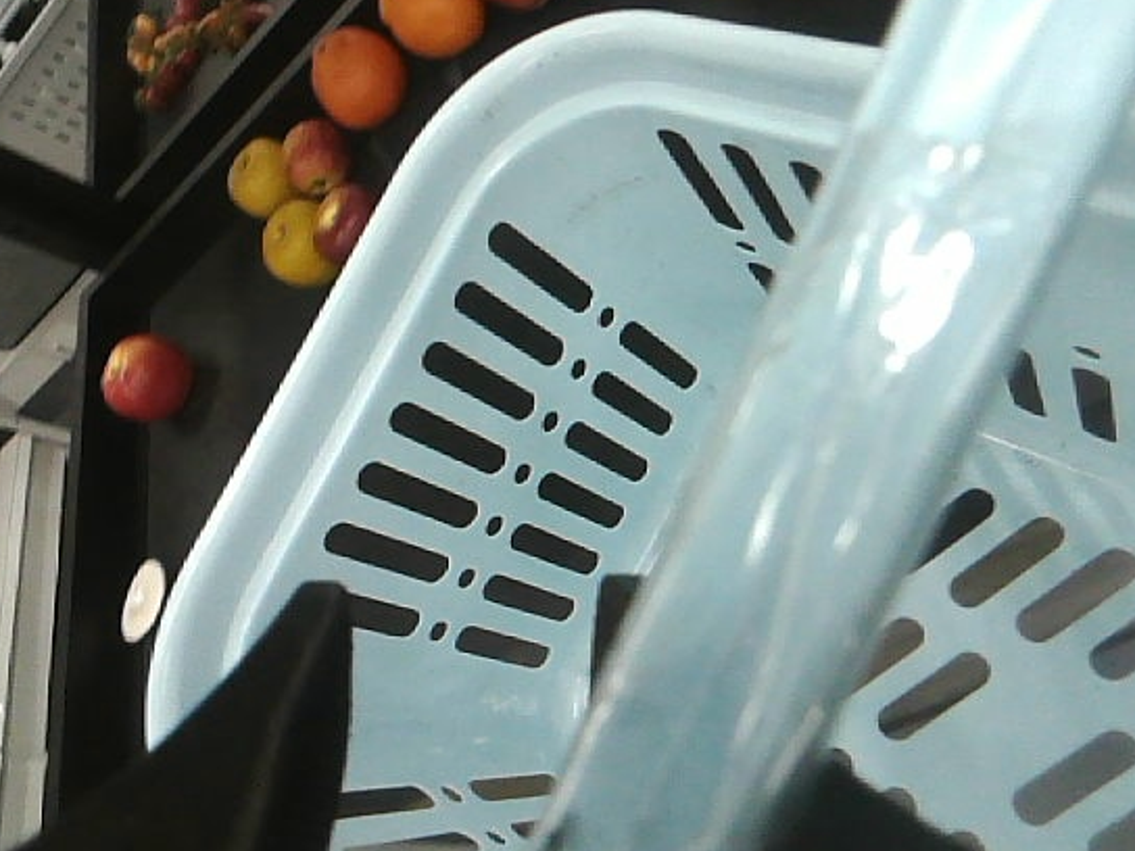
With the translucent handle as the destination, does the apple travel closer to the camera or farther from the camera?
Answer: closer
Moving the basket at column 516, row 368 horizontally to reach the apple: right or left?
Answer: left
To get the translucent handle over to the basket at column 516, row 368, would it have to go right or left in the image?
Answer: left
